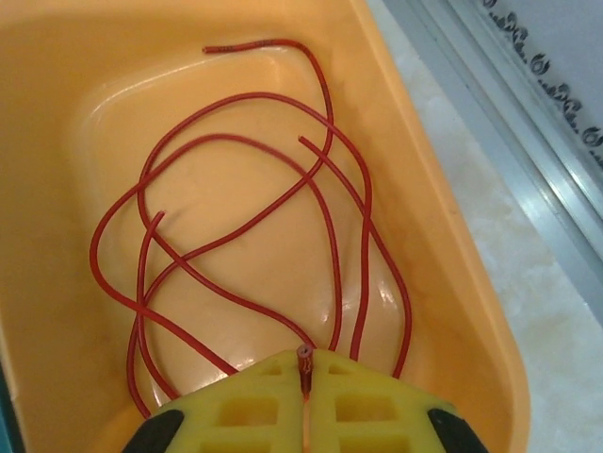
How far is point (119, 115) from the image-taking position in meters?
0.199

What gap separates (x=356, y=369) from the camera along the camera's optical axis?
7.9 cm

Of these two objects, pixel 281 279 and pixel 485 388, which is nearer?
pixel 485 388

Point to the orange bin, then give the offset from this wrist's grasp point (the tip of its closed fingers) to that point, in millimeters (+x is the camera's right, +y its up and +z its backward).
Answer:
(443, 236), offset (51, 33, -41)

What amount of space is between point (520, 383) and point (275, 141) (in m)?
0.151

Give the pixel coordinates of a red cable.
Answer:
[259,41]

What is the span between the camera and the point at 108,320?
176 mm

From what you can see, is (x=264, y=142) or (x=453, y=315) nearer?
(x=453, y=315)

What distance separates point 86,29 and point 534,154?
25.7 cm

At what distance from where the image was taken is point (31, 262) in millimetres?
143

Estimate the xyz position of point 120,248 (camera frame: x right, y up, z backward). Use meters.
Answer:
(-0.092, -0.009, -0.187)

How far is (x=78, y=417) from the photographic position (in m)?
0.137

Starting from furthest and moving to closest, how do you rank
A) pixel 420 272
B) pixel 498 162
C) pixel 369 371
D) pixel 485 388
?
pixel 498 162 > pixel 420 272 > pixel 485 388 > pixel 369 371

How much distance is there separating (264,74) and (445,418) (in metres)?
0.189

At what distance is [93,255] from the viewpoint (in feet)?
0.590

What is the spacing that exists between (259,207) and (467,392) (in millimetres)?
123

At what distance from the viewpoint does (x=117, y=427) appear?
155mm

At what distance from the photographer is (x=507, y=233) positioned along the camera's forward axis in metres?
0.194

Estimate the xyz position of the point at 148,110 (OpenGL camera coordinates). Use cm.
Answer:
(-8.3, 6.5, -19.9)
